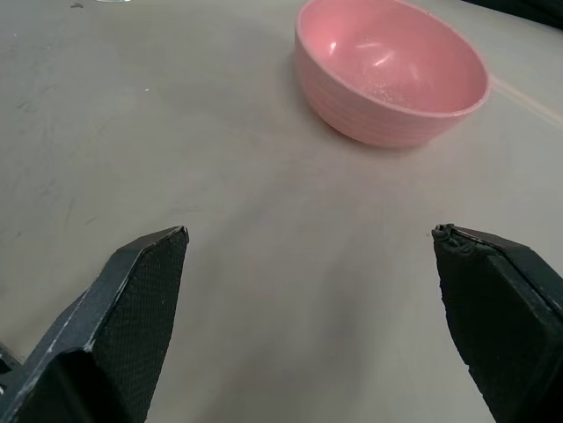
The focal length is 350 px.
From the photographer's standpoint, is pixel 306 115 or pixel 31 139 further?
pixel 306 115

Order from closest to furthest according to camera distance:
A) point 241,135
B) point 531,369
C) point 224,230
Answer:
point 531,369 → point 224,230 → point 241,135

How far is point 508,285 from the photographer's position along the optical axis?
2.59 inches

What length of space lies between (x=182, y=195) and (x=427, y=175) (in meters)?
0.158

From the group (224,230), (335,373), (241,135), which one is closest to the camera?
(335,373)

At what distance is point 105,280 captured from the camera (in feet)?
0.220

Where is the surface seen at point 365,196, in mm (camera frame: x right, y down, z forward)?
(53, -9, 209)

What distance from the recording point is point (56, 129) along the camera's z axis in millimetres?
194

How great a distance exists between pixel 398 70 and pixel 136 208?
211 mm

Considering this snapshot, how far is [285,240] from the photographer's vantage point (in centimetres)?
17.8

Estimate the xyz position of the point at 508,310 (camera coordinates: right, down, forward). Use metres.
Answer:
(0.044, 0.019, 0.066)

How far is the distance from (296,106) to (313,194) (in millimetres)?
77

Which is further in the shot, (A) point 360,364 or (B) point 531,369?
(A) point 360,364

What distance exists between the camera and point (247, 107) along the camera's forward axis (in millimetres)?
234

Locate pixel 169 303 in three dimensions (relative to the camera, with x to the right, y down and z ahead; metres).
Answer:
(-0.027, 0.023, 0.084)

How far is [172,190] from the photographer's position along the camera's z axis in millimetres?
184

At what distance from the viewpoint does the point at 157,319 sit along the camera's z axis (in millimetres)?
76

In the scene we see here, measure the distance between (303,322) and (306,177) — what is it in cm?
9.0

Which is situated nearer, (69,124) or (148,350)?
(148,350)

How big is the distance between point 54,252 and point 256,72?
0.591 feet

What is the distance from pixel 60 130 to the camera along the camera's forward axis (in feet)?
0.636

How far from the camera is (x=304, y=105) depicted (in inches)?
9.67

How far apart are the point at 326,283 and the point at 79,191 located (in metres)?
0.132
